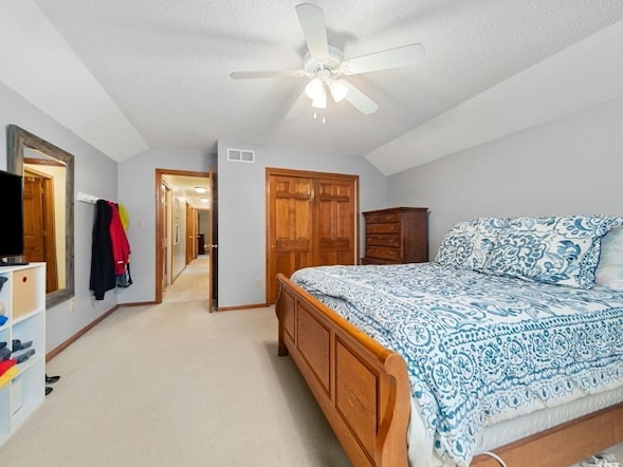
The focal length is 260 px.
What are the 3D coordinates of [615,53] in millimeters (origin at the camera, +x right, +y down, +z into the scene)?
(2029, -1209, 1752)

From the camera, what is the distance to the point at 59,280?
2.52 meters

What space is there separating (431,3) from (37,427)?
130 inches

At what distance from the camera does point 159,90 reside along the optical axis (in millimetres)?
2376

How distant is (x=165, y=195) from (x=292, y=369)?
4481 millimetres

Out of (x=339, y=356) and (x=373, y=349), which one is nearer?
(x=373, y=349)

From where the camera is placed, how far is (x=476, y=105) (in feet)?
8.46

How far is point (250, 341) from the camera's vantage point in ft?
8.92

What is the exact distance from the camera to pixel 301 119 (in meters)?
3.05

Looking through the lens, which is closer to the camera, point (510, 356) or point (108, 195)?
point (510, 356)

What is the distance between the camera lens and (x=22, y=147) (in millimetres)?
1941

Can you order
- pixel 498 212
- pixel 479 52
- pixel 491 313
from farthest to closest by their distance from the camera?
pixel 498 212 → pixel 479 52 → pixel 491 313

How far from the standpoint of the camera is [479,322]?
3.38ft

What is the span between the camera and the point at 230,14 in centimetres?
152

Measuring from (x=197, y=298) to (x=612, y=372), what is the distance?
4653 millimetres

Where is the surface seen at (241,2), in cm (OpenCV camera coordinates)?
(-39, -128, 144)

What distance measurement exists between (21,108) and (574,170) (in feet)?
14.6

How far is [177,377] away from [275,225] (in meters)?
2.38

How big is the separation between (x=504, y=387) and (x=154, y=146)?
4603 mm

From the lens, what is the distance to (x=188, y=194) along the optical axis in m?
8.06

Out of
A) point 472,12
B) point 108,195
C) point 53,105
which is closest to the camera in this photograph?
point 472,12

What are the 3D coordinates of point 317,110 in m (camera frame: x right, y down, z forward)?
(0.07, -1.35, 2.85)

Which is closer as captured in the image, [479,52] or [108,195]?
[479,52]
